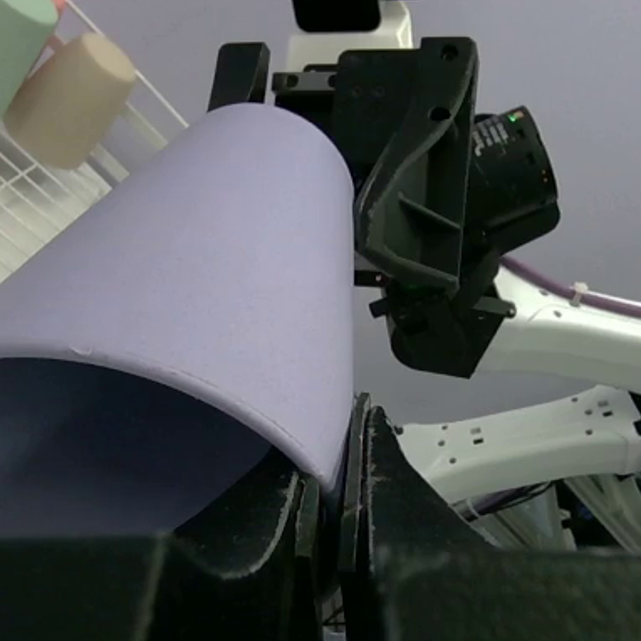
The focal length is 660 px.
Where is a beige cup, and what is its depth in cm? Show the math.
Location: (62, 111)
Endpoints: (30, 152), (113, 44)
Span in pixels = √((113 − 30)² + (152 − 44)²) = 136 px
True span ≈ 11.8 cm
Distance from the camera = focal length × true span ÷ span in pixels = 660 × 11.8 ÷ 136 = 57.3 cm
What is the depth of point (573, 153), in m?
0.701
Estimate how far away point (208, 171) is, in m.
0.154
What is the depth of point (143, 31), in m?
0.695
